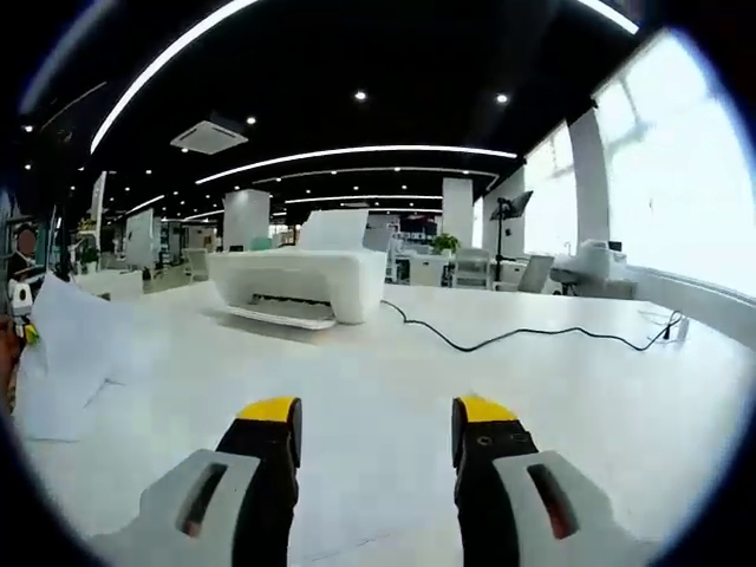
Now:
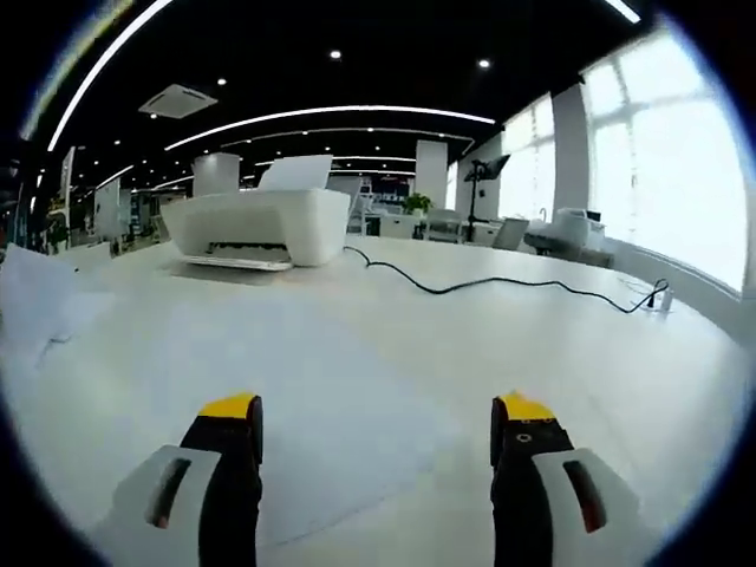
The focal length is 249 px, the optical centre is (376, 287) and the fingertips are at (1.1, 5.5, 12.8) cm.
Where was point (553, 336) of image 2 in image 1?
[567, 386]
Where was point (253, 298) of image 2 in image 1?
[304, 357]
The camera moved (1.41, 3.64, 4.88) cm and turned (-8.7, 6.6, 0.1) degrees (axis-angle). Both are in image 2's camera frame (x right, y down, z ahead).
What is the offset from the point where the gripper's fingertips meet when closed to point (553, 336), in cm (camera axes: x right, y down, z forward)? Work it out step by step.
In image 1: (567, 386)
Lens distortion: too large to triangulate
Depth by eye ≈ 23.7 cm
Right of the camera ≈ 20.9 cm
Down from the camera ≈ 5.7 cm
From the fingertips = (right, down, depth) - fingertips = (20.9, 5.7, 23.7) - (1.1, 5.5, 12.8) = (19.8, 0.2, 10.9) cm
Between the fingers? no
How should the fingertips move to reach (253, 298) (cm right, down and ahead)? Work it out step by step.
In image 1: (304, 357)
Lens distortion: too large to triangulate
Depth by eye ≈ 30.5 cm
Right of the camera ≈ -16.5 cm
Down from the camera ≈ 1.4 cm
From the fingertips = (right, down, depth) - fingertips = (-16.5, 1.4, 30.5) - (1.1, 5.5, 12.8) = (-17.6, -4.1, 17.7) cm
Between the fingers? no
